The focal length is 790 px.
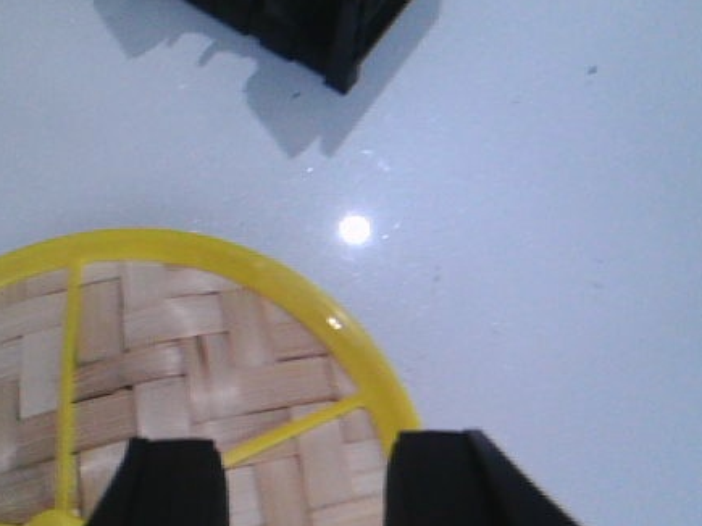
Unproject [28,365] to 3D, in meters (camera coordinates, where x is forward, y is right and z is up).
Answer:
(0.241, -0.100, -0.032)

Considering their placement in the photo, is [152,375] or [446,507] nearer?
[446,507]

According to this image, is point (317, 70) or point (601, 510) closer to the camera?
point (601, 510)

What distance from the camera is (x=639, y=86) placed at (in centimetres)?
49.1

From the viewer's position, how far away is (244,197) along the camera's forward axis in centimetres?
44.1

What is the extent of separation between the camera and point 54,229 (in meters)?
0.424

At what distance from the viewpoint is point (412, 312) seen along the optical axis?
1.385ft

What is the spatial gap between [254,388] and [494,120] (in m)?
0.282

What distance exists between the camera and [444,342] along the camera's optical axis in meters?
0.417

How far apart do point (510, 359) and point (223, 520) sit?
0.335 m

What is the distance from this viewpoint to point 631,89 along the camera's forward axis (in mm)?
490

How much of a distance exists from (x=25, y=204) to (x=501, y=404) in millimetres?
276

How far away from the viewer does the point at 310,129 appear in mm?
461

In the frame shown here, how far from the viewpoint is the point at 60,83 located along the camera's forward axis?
1.510ft

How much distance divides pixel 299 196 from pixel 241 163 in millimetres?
39

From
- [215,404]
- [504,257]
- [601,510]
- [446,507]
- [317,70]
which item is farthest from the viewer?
[317,70]

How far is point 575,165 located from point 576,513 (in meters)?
0.193

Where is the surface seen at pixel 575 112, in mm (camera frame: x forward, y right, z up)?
(480, 131, 88)

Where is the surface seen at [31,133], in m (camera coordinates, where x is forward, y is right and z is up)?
(0.446, -0.182, 0.074)

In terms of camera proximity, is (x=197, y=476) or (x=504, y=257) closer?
(x=197, y=476)

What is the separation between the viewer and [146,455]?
0.346 feet

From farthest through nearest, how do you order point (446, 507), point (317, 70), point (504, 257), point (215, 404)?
point (317, 70) → point (504, 257) → point (215, 404) → point (446, 507)

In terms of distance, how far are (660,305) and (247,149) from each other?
0.787 ft
